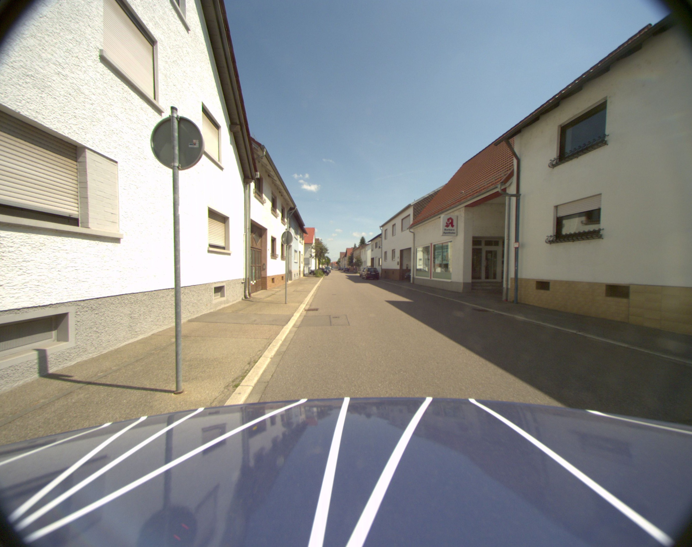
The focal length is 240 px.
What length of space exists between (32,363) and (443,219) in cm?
1586

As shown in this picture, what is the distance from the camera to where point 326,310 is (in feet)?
30.8

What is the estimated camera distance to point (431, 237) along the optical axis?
18.7 meters

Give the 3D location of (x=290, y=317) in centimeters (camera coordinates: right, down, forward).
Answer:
(-186, 136, 791)

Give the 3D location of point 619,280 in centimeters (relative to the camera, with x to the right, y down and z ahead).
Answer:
(735, 13, 657)

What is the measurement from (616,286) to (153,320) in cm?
1152

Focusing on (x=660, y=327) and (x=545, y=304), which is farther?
(x=545, y=304)

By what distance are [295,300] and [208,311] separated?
4.68 m

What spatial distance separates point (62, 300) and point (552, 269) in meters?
12.3

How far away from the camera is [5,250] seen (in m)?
2.76

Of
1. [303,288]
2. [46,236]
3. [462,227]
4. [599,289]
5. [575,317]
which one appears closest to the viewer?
[46,236]

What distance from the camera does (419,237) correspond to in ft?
69.4

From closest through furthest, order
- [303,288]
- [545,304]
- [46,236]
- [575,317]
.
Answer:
[46,236] < [575,317] < [545,304] < [303,288]

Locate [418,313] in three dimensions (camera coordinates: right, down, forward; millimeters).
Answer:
(2587, 1346, 8797)

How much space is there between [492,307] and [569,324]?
10.4ft

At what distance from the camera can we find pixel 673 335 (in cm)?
550

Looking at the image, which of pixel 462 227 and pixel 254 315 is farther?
pixel 462 227

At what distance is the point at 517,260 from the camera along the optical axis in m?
9.74

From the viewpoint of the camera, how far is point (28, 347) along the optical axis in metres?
3.14

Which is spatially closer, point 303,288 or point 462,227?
point 462,227

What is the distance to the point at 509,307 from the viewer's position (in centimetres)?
984

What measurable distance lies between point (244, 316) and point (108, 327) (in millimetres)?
3847

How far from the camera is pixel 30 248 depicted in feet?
9.85
